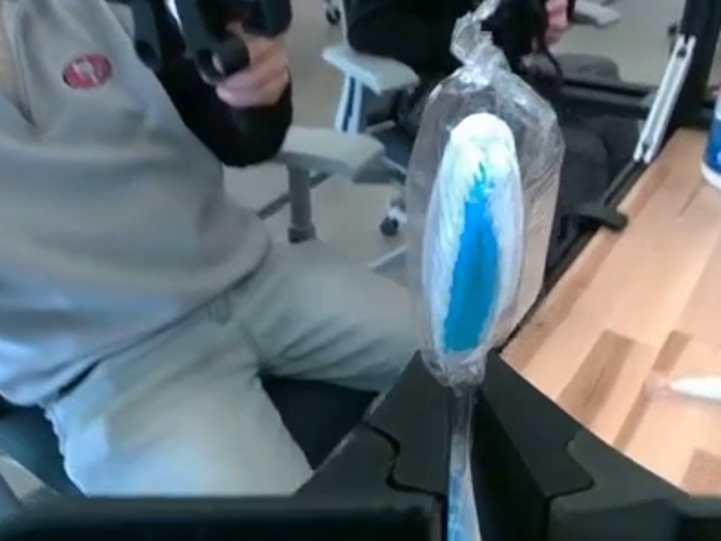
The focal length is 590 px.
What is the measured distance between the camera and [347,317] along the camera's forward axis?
84.0 centimetres

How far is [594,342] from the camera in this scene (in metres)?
0.436

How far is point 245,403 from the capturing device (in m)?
0.726

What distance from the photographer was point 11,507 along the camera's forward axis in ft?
2.490

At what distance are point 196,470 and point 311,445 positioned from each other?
7.17 inches

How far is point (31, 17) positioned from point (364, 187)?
5.905 ft

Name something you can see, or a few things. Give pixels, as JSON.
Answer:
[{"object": "handle", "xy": [455, 423]}, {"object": "clear wrapper", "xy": [473, 218]}]

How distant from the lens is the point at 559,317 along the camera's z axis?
0.462 meters

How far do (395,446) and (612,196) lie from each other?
0.603 metres

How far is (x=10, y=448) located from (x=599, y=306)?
78.3cm

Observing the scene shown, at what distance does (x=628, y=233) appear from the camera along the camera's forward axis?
1.786 ft

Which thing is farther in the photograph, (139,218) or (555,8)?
(555,8)

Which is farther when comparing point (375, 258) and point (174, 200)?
point (375, 258)

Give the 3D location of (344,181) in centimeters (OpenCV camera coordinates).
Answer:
(-6.4, -36.8, 249.0)

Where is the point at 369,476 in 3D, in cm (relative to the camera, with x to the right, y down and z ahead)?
(0.1, 2.2, 6.2)

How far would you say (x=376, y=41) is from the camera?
1.277 m

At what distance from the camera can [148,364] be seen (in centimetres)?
71.5

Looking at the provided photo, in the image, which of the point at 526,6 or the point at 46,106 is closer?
the point at 46,106
